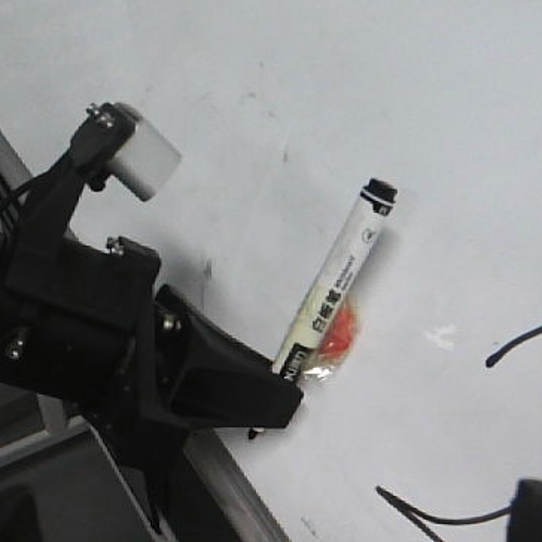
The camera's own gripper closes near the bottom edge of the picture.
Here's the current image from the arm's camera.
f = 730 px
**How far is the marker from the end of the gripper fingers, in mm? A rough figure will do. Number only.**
218

